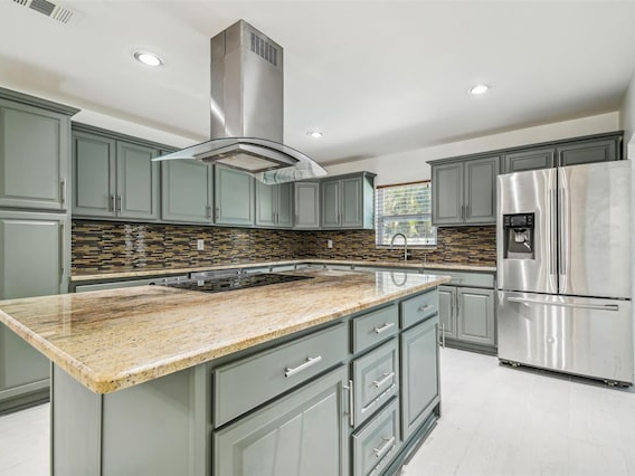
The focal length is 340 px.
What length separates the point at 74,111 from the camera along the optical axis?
2.69 metres

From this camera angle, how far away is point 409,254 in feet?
15.4

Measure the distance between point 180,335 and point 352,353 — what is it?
753mm

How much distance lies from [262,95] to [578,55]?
7.17 feet

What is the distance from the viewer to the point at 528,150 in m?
3.39

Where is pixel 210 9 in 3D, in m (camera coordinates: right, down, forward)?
(-0.58, -1.25, 1.88)

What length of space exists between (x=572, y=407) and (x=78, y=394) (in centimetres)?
297

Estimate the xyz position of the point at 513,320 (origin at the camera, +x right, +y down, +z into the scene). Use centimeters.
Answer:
(182, 76, 309)

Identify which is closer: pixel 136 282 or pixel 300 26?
pixel 300 26

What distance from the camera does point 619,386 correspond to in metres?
2.67

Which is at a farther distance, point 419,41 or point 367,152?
point 367,152

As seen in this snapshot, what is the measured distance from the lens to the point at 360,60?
2.41 m

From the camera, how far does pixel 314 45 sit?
87.1 inches

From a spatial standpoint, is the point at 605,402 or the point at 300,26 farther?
the point at 605,402

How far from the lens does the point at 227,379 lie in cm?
94

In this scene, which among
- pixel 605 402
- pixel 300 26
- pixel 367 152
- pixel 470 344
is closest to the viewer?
pixel 300 26

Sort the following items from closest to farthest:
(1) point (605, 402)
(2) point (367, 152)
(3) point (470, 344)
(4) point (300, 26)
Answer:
(4) point (300, 26) → (1) point (605, 402) → (3) point (470, 344) → (2) point (367, 152)

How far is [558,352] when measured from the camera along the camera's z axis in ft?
9.41

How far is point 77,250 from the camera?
329cm

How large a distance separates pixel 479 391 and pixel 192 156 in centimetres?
269

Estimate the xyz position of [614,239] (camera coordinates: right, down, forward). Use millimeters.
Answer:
(2360, 14, 2632)

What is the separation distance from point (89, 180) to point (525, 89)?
3.89 meters

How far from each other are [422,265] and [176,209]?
9.30ft
